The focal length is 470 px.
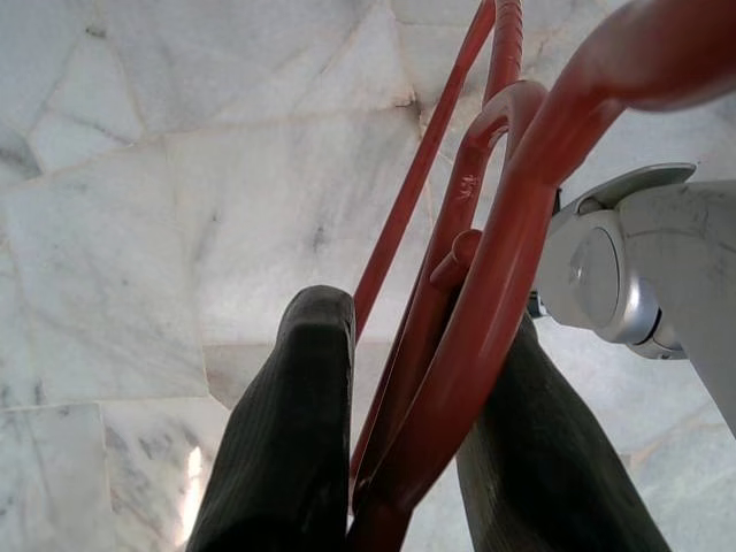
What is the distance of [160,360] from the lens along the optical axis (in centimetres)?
74.9

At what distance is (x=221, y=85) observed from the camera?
63.1cm

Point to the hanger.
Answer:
(461, 309)

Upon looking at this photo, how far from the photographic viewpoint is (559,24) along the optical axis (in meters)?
0.562

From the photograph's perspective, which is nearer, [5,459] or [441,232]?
[441,232]

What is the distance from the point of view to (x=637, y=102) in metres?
0.087

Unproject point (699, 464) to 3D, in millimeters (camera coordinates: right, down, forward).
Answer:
(451, 263, 635)

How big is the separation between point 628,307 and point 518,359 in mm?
211

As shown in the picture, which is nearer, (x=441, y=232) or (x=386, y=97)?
(x=441, y=232)

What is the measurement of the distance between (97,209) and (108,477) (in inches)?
19.09

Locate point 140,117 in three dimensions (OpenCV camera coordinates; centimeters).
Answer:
(-33.0, -22.2, 65.9)

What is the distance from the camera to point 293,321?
0.075m

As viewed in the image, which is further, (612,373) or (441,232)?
(612,373)

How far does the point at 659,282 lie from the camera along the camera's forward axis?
0.219 meters

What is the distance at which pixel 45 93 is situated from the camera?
2.213 feet

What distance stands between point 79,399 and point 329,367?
0.918 m

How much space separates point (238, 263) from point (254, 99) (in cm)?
23.3

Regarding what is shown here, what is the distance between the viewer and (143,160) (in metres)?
0.673
